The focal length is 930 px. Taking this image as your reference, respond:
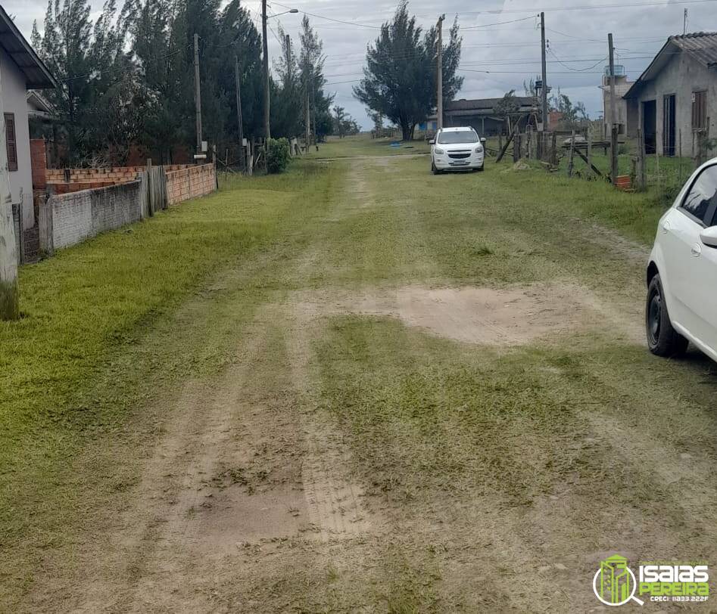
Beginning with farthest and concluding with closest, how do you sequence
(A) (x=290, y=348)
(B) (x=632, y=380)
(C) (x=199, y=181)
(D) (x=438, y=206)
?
(C) (x=199, y=181) → (D) (x=438, y=206) → (A) (x=290, y=348) → (B) (x=632, y=380)

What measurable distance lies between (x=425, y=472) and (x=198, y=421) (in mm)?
1809

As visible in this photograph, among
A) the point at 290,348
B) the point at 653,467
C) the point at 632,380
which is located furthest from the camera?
the point at 290,348

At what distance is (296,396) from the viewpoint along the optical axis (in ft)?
21.5

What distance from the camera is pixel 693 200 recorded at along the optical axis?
23.1 feet

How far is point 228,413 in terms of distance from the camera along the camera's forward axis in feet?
20.5

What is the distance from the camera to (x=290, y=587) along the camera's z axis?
3.85 meters

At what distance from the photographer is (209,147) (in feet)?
129

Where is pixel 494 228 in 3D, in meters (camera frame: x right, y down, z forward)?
(2.33, -1.34, 15.93)

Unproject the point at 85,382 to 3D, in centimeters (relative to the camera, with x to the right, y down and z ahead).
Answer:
(-207, 58, 707)

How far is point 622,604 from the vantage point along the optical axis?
3613 mm

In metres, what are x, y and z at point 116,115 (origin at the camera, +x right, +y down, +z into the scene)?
(-9.59, -7.60, 36.88)

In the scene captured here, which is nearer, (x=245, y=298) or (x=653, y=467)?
(x=653, y=467)

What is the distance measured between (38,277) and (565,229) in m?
8.42

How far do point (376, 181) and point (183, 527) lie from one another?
25529 mm

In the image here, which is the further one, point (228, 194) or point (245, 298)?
point (228, 194)

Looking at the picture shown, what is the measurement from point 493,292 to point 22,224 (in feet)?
22.4

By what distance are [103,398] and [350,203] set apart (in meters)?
15.6

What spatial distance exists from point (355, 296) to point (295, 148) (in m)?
51.1

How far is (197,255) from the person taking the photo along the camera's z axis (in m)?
13.7

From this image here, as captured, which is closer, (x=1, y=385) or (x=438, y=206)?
(x=1, y=385)

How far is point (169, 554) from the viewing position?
165 inches

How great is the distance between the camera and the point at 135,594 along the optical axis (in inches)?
152
